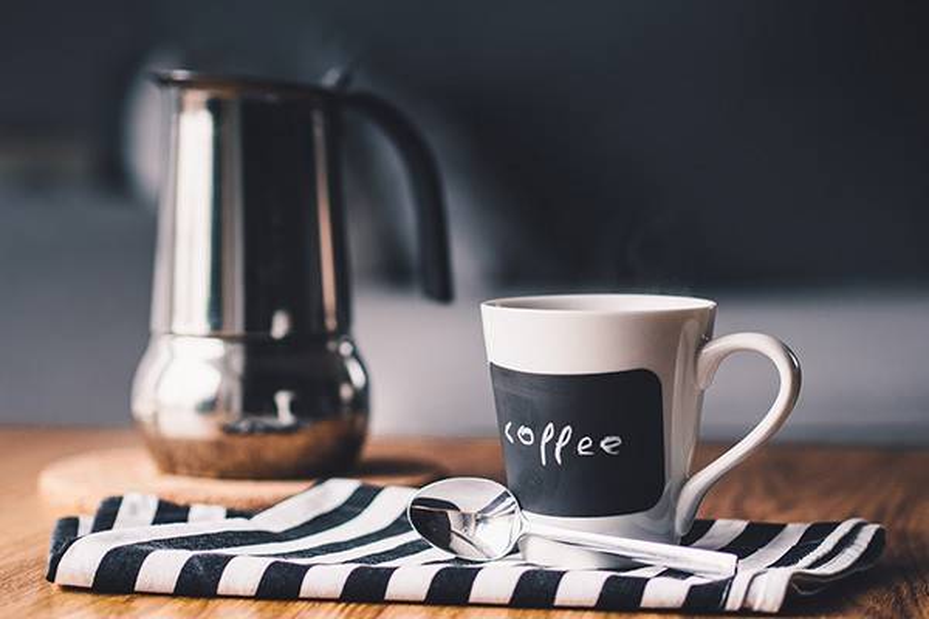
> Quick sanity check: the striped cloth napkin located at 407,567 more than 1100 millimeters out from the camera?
No.
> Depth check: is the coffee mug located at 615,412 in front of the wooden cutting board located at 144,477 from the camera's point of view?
Yes.
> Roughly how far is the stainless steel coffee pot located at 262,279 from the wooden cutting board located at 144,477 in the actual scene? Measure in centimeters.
10.8
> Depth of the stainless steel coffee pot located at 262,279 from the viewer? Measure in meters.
0.858
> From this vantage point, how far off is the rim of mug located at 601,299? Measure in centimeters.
75.9
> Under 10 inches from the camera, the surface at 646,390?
No.
